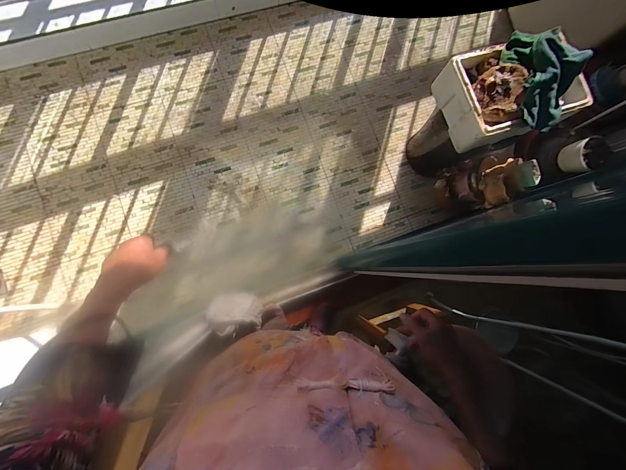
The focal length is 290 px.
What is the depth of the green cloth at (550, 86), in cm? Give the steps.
Edge pixels: (562, 37), (521, 118)
Actual size ~ 26.2 cm
Size in pixels = sqrt((562 - 521)**2 + (118 - 37)**2) = 91 px
Distance = focal length * actual size / size in pixels = 290 * 26.2 / 91 = 83.5 cm
